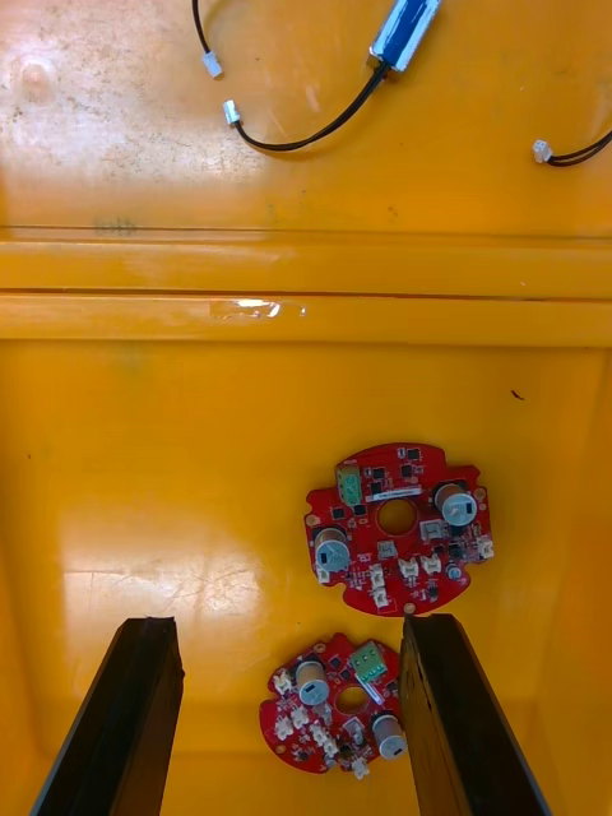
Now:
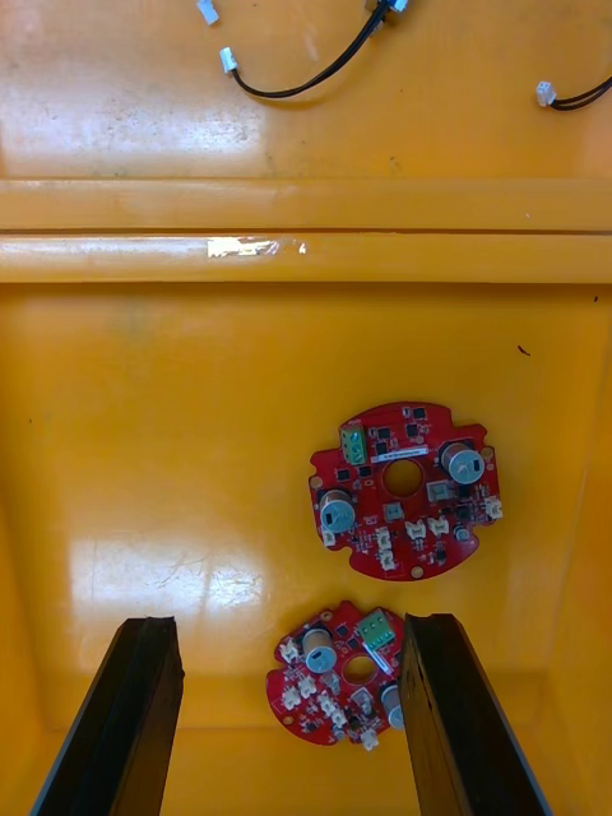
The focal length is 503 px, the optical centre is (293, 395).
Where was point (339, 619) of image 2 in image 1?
[332, 650]
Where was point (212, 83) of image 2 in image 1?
[214, 133]
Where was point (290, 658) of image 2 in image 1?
[283, 690]
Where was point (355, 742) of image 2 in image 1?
[346, 770]
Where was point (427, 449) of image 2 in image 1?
[421, 489]
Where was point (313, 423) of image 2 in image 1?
[309, 462]
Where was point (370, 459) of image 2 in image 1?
[365, 498]
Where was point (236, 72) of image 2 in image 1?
[239, 123]
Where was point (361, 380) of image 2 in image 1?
[357, 421]
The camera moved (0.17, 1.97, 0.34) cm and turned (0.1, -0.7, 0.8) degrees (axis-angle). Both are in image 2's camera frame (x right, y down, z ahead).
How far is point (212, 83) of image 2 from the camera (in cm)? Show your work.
In image 1: (214, 133)
Lens distortion: small
With the camera's turn undone = (214, 133) rotated by (-0.1, 0.7, -0.8) degrees = (217, 136)
Parallax in y = 136 − 83 = 53 px
Pixels from centre = 136 − 395 = -259 px
Depth = (focal length × move down − pixels from centre × move ahead) / parallax = (503 × 1.97 − (-259) × 0.34) / 53 = (990.91 − (-88.06)) / 53 = 1078.97 / 53 = 20.4 cm
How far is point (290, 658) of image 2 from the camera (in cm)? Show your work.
In image 1: (283, 690)
Lens distortion: small
With the camera's turn undone = (283, 690) rotated by (-0.1, 0.7, -0.8) degrees = (293, 691)
Parallax in y = 691 − 658 = 33 px
Pixels from centre = 691 − 395 = 296 px
Depth = (focal length × move down − pixels from centre × move ahead) / parallax = (503 × 1.97 − 296 × 0.34) / 33 = (990.91 − 100.64) / 33 = 890.27 / 33 = 27.0 cm
